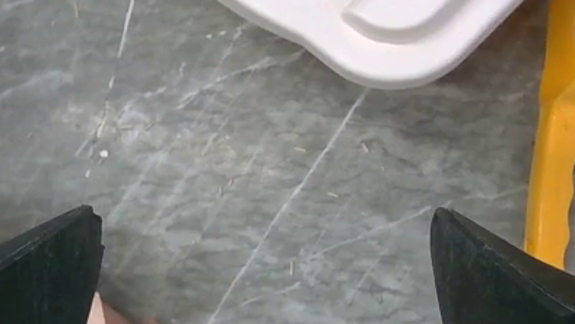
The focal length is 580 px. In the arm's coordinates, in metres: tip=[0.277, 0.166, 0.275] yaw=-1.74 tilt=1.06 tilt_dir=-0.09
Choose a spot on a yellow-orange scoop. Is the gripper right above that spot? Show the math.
Yellow-orange scoop: at (572, 94)
Going straight down, the gripper lands at: (335, 239)
Error right in the picture ≈ 0.155 m
Error up in the picture ≈ 0.089 m
Picture right, in the arm's axes = (cos(yaw), sin(yaw)) = (cos(-1.74), sin(-1.74)) = (-0.168, -0.986)
Picture up, in the arm's axes = (-sin(yaw), cos(yaw)) = (0.986, -0.168)
Move = error right · picture right + error up · picture up = 0.155 · (-0.168, -0.986) + 0.089 · (0.986, -0.168) = (0.062, -0.168) m
New position = tip + move = (0.277, 0.166) + (0.062, -0.168) = (0.339, -0.002) m
Length of the move = √(0.062² + (-0.168)²) = 0.179 m
Lined up (within 0.02 m)? 0.179 ≥ 0.02, so no
